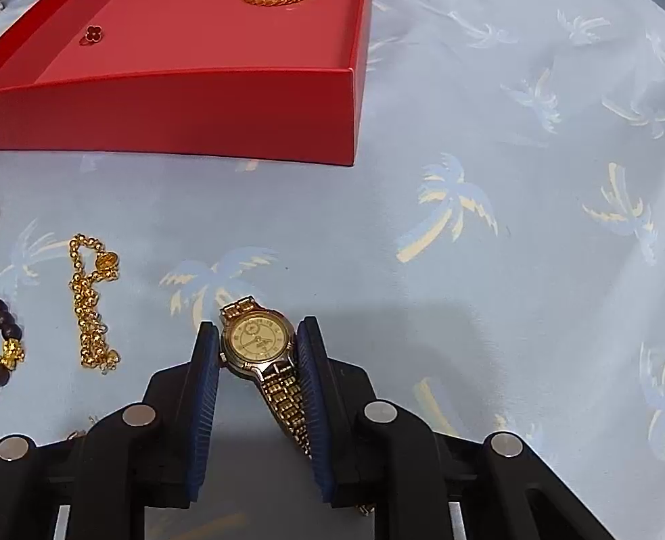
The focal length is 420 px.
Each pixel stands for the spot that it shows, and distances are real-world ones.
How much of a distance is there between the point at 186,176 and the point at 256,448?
12.0cm

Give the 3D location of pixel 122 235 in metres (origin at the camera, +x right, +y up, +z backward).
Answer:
(-0.085, 0.013, -0.155)

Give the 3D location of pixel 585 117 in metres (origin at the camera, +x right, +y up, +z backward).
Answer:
(0.148, 0.080, -0.195)

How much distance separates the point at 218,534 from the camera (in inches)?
3.82

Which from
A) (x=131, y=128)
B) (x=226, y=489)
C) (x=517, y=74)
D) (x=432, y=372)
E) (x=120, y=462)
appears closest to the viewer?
(x=120, y=462)

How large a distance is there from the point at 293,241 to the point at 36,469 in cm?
11.5

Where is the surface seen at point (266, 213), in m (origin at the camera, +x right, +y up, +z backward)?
(-0.026, 0.022, -0.160)

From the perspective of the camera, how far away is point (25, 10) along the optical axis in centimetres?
30.1

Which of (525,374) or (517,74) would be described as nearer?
(525,374)

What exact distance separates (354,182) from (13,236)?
15.9 centimetres

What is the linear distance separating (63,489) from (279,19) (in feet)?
0.893

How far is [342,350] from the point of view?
0.427ft

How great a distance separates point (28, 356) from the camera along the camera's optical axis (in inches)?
4.84

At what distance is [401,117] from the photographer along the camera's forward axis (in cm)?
19.2

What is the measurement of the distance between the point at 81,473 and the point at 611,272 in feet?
0.589

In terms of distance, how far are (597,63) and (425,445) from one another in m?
0.273

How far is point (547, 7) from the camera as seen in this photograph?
24.1 cm

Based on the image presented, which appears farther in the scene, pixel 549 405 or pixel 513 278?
pixel 513 278

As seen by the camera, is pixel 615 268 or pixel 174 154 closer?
pixel 615 268

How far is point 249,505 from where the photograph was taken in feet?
0.336

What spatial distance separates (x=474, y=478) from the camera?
0.073 metres

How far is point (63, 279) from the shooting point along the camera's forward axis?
142 mm

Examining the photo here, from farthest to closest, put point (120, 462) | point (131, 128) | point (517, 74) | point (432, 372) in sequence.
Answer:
point (517, 74)
point (131, 128)
point (432, 372)
point (120, 462)
